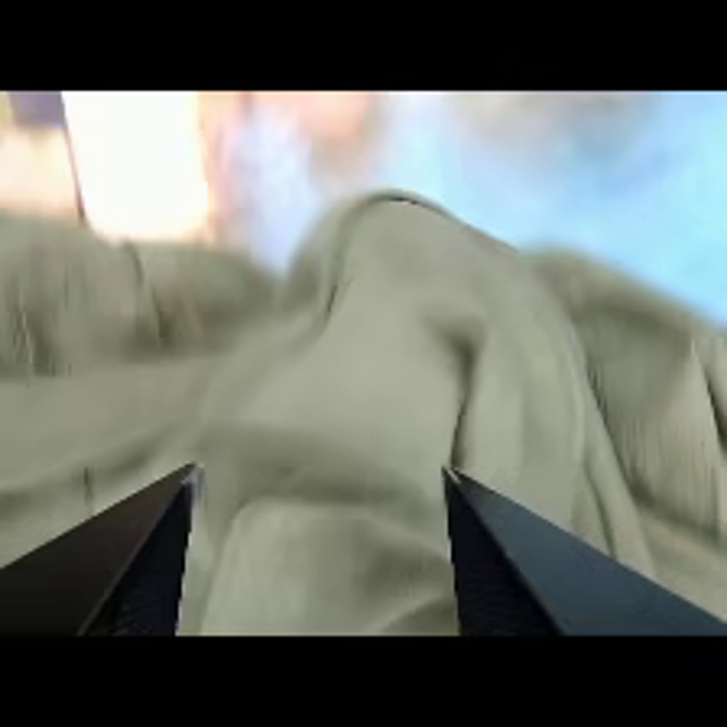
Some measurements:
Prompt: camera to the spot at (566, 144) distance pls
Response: 28.5 cm

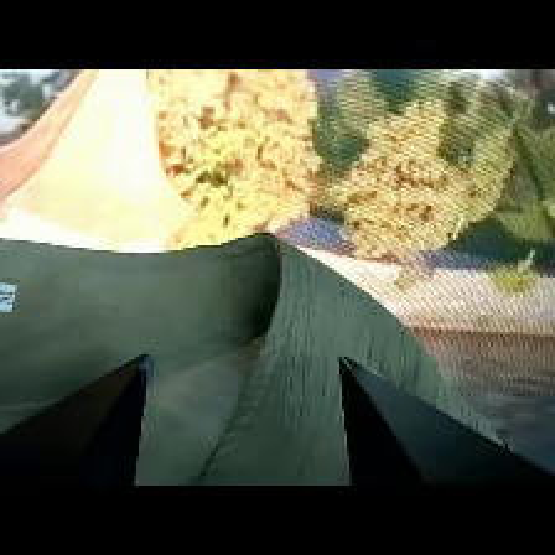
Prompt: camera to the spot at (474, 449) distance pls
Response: 8.0 cm

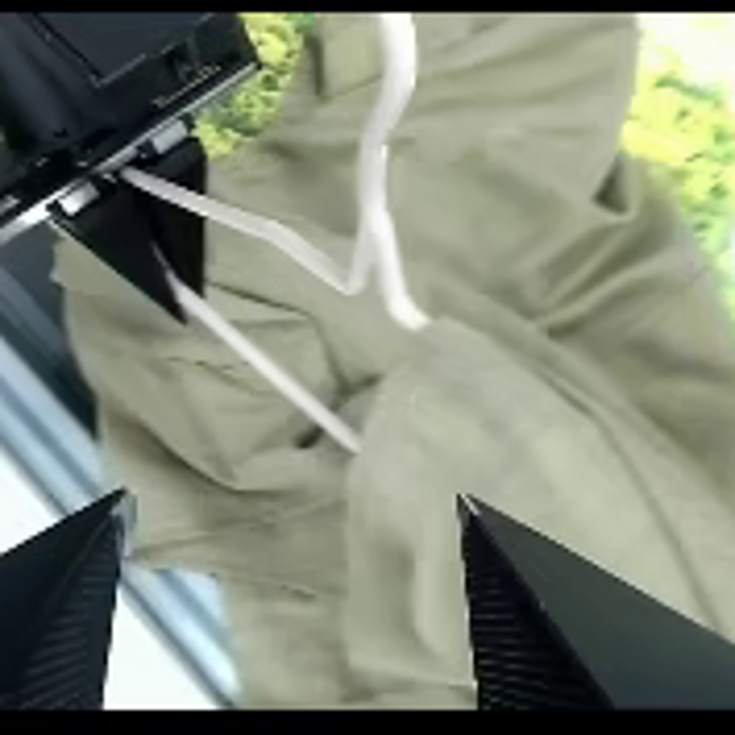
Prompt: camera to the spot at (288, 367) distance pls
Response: 50.2 cm

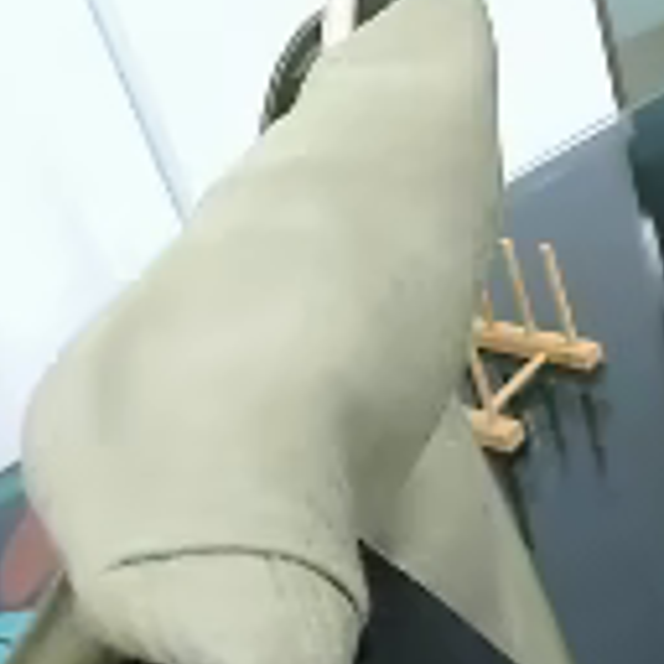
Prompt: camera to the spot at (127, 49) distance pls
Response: 73.1 cm

